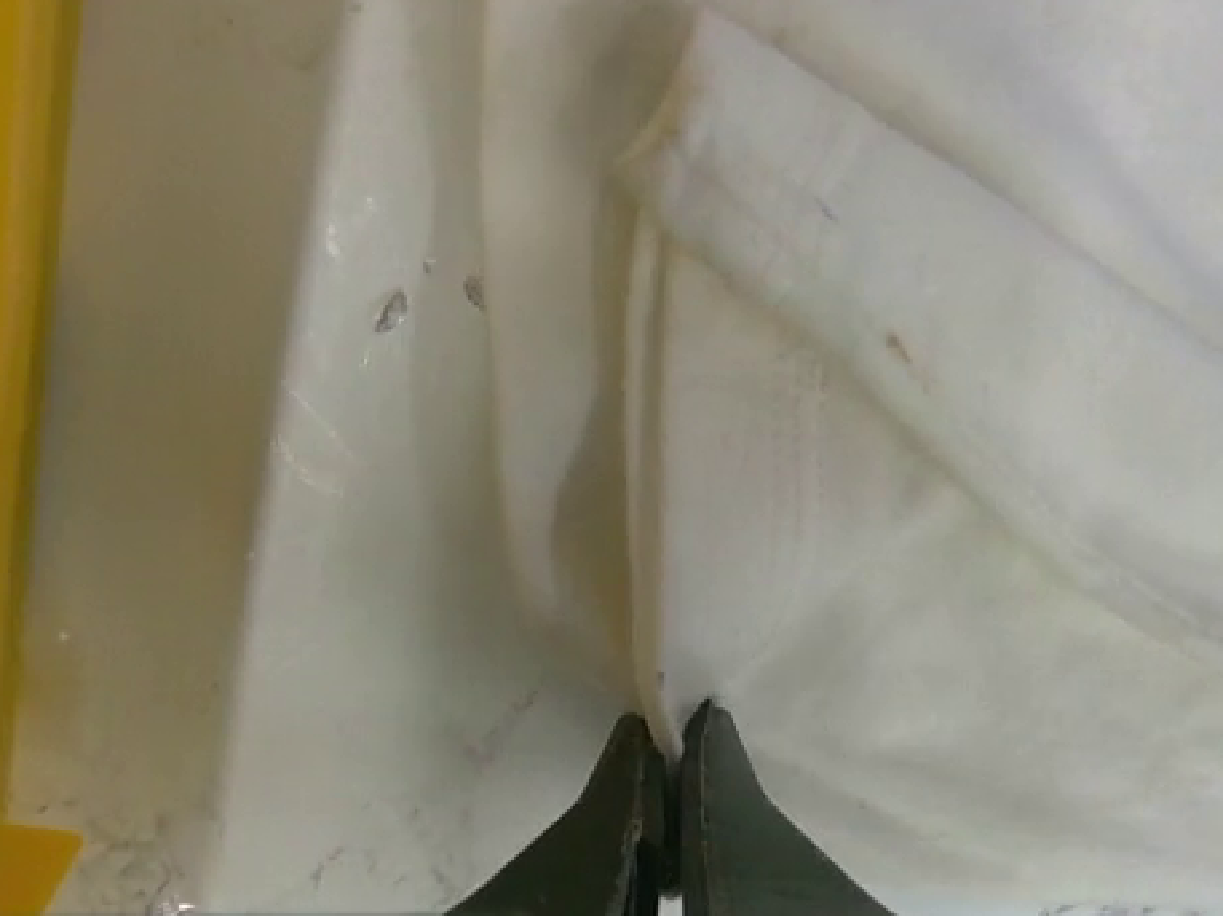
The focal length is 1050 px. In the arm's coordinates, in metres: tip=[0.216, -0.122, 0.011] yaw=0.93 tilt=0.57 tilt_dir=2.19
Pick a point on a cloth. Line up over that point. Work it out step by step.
Cloth: pixel (1012, 362)
Spot straight below the gripper: (672, 736)
Gap right in the picture ≈ 0.046 m
Gap up in the picture ≈ 0.052 m
Picture right, in the arm's axes = (cos(yaw), sin(yaw)) = (cos(0.93), sin(0.93)) = (0.598, 0.802)
Picture up, in the arm's axes = (-sin(yaw), cos(yaw)) = (-0.802, 0.598)
Move = gap right × picture right + gap up × picture up = 0.046 × (0.598, 0.802) + 0.052 × (-0.802, 0.598) = (-0.014, 0.068) m
Target = tip + move = (0.216, -0.122) + (-0.014, 0.068) = (0.202, -0.054) m
Length of the move = √((-0.014)² + 0.068²) = 0.069 m
Lined up before moving (within 0.02 m)? 0.069 ≥ 0.02, so no
